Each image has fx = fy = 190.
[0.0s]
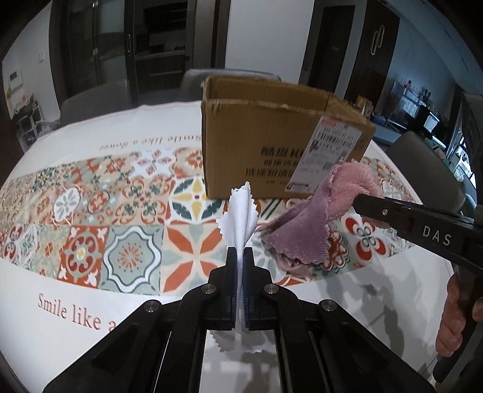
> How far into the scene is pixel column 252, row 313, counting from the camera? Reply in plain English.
That's 67 mm.
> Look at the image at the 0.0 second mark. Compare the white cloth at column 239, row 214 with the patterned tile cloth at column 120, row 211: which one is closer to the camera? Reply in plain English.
I'd say the white cloth.
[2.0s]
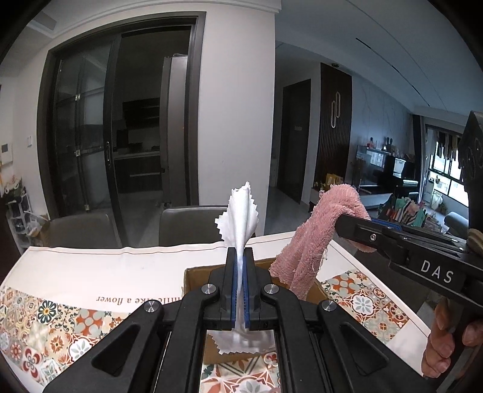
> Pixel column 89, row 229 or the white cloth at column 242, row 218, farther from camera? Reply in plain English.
Pixel column 89, row 229 is the more distant one.
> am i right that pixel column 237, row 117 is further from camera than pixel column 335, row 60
no
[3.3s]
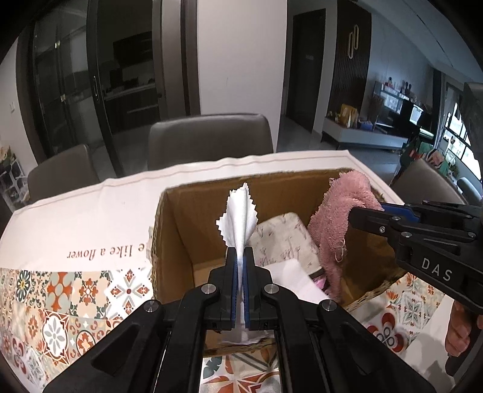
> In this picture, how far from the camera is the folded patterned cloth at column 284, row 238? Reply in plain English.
Its depth is about 194 mm.
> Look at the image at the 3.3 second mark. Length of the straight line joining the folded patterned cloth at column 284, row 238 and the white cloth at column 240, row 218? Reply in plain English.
I get 96 mm.
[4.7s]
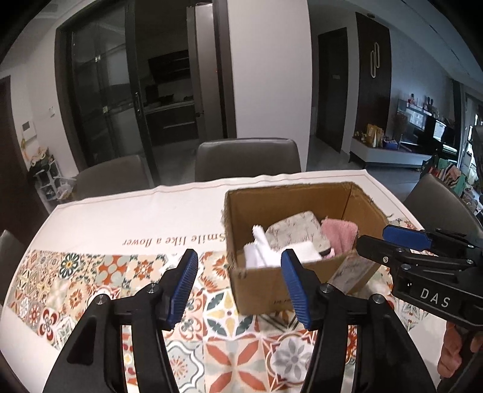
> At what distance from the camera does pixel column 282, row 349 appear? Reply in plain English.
That's 214 mm.
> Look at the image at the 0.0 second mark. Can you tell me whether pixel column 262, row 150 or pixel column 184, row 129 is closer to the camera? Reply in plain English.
That would be pixel column 262, row 150.
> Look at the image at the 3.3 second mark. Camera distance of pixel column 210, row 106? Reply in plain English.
I'd say 1108 mm.
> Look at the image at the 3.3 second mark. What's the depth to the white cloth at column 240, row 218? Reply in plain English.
The depth is 116 mm.
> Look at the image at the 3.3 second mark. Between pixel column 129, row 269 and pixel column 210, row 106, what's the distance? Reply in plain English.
The distance is about 1146 mm.
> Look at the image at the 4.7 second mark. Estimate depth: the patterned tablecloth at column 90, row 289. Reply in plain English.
287 mm from the camera.
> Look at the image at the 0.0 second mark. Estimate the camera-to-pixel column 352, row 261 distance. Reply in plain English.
Roughly 228 mm from the viewpoint.
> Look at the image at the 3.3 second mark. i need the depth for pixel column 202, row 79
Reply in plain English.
963 mm from the camera.
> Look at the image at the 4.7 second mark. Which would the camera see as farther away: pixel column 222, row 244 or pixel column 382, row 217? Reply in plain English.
Pixel column 222, row 244 is the more distant one.
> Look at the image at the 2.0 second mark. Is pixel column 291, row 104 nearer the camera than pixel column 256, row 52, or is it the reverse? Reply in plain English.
Pixel column 256, row 52 sits closer.
